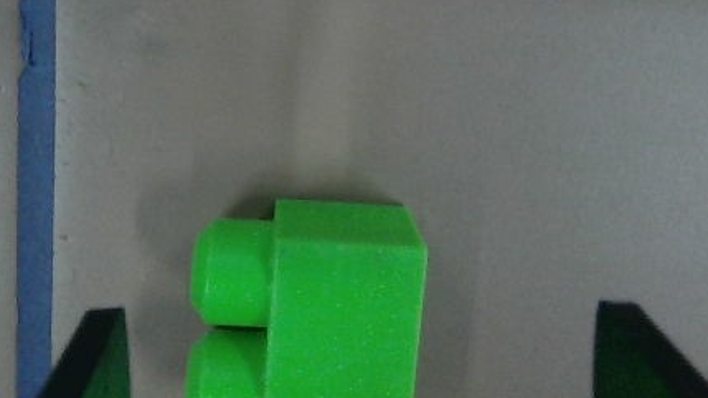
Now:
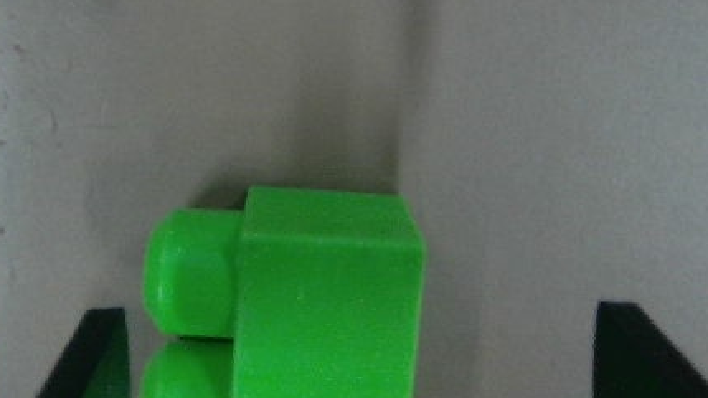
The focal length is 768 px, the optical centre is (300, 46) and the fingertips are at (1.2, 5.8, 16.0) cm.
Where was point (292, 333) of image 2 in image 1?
[316, 323]
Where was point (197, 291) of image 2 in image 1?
[236, 287]
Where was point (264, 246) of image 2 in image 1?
[292, 250]
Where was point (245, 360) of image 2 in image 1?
[276, 346]
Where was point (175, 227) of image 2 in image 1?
[217, 233]
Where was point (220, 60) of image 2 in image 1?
[252, 92]
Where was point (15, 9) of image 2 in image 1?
[79, 51]
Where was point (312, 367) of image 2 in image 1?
[333, 352]
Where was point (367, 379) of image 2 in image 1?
[378, 362]
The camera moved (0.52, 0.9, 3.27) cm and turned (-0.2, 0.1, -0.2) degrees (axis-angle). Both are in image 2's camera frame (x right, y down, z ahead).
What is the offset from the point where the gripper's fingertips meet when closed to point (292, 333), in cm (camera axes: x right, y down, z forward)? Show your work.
Same point in image 1: (316, 323)
Lens distortion: small
With the camera's turn undone = (316, 323) rotated by (0.2, -0.1, 0.2) degrees = (314, 320)
Disparity in x = 314 - 292 = 22 px
Pixels from centre = 314 - 300 = 14 px
Depth = (focal length · move right - pixels from centre · move ahead) / disparity = (768 · 0.52 - 14 · 3.27) / 22 = (399.36 - 45.78) / 22 = 353.58 / 22 = 16.1 cm
Right of the camera = (x - centre x) · depth / focal length = (292 - 300) · 16.1 / 768 = -0.2 cm
Down from the camera = (y - centre y) · depth / focal length = (333 - 46) · 16.1 / 768 = 6.0 cm
Offset = (right, down, depth) - fingertips = (-0.2, 6.0, 16.1) - (1.2, 5.8, 16.0) = (-1.4, 0.2, 0.1) cm
If I closed now, would that point be between the fingertips? yes
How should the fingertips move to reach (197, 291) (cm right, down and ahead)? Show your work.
Same point in image 1: (236, 287)
Lens distortion: small
With the camera's turn undone = (236, 287) rotated by (0.2, -0.1, 0.2) degrees = (234, 284)
Disparity in x = 234 - 197 = 37 px
Pixels from centre = 234 - 300 = -66 px
Depth = (focal length · move right - pixels from centre · move ahead) / disparity = (768 · 0.52 - (-66) · 3.27) / 37 = (399.36 - (-215.82)) / 37 = 615.18 / 37 = 16.6 cm
Right of the camera = (x - centre x) · depth / focal length = (197 - 300) · 16.6 / 768 = -2.2 cm
Down from the camera = (y - centre y) · depth / focal length = (291 - 46) · 16.6 / 768 = 5.3 cm
Offset = (right, down, depth) - fingertips = (-2.2, 5.3, 16.6) - (1.2, 5.8, 16.0) = (-3.4, -0.5, 0.6) cm
If I closed now, would that point be between the fingertips? maybe
